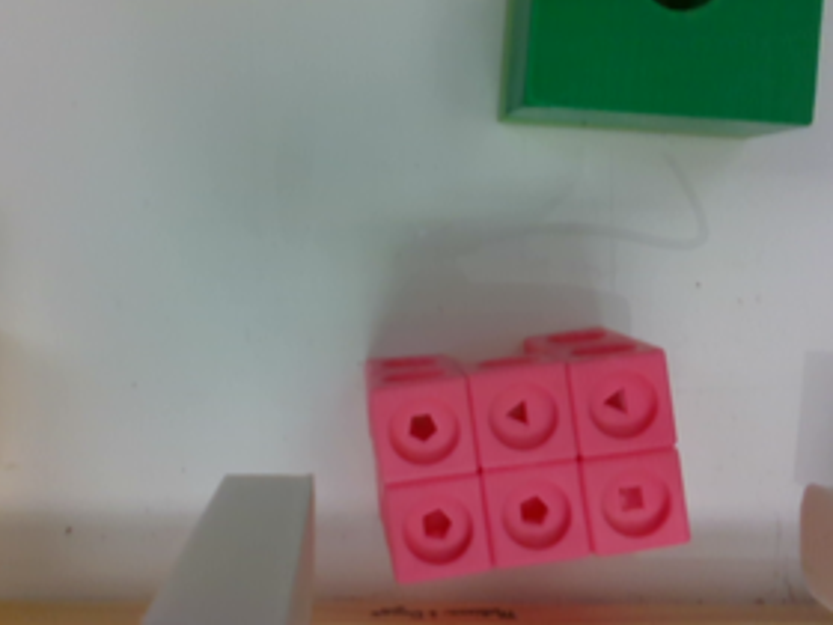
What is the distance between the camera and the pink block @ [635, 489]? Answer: I'd say 16.4 cm.
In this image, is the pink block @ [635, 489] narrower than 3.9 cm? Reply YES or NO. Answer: YES
